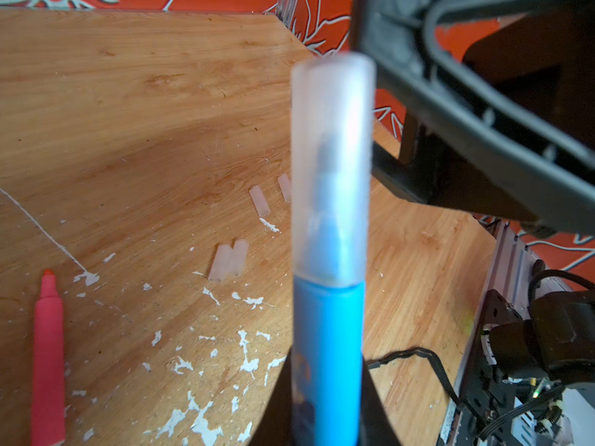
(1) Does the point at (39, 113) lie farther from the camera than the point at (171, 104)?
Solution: No.
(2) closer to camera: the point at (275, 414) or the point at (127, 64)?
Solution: The point at (275, 414).
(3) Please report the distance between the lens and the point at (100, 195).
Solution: Roughly 27.5 cm.
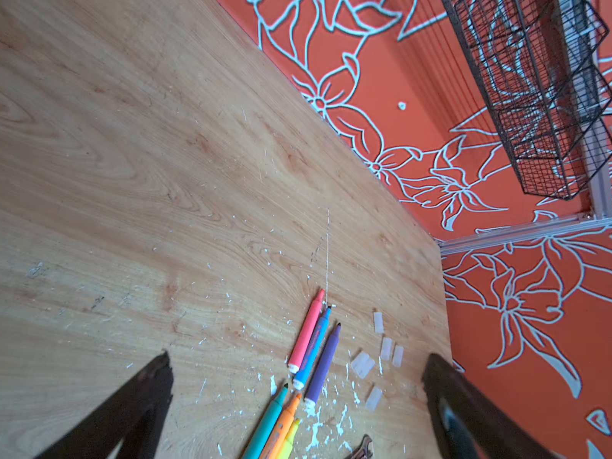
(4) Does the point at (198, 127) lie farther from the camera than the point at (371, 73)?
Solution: No.
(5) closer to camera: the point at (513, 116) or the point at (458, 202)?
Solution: The point at (513, 116).
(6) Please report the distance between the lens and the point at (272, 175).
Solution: Roughly 41.1 cm.
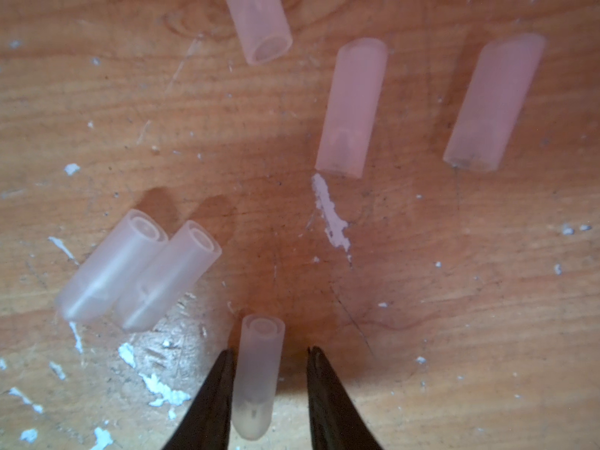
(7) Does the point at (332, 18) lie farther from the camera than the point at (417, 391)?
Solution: No.
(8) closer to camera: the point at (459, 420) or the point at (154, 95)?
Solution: The point at (154, 95).
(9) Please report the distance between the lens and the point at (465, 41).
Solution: Roughly 9.1 cm.
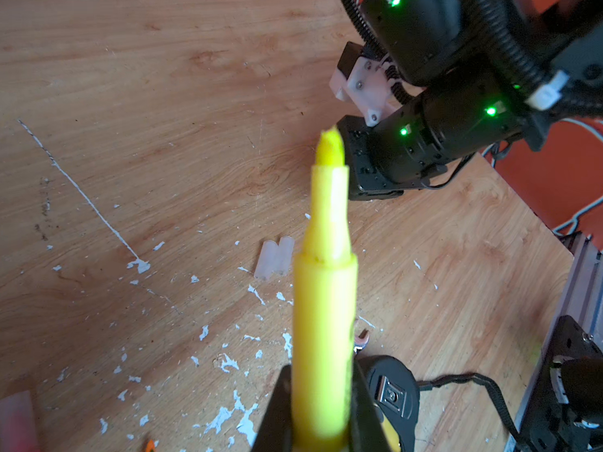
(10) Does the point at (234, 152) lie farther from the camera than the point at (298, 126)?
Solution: No.
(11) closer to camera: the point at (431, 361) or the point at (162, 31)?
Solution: The point at (431, 361).
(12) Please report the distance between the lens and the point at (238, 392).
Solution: Roughly 22.7 cm.
